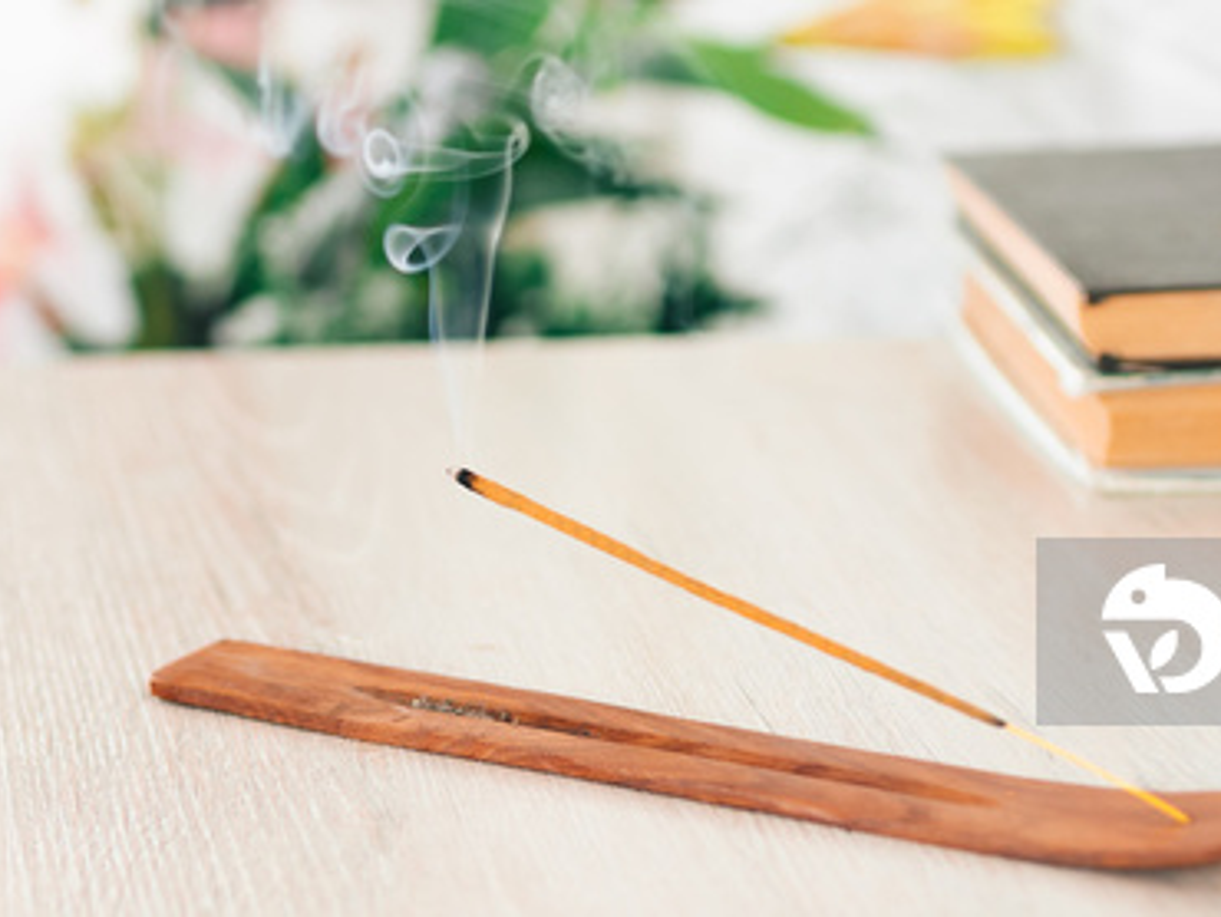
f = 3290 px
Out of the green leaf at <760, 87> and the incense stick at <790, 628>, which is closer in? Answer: Looks like the incense stick.
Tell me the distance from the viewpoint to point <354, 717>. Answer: Its depth is about 76.4 centimetres.
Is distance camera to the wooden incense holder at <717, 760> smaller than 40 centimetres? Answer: Nope
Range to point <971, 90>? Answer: It's roughly 142.3 centimetres from the lens.
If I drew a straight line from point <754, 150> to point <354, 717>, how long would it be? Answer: About 76.0 centimetres apart.
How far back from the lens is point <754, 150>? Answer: 148.3 centimetres from the camera.
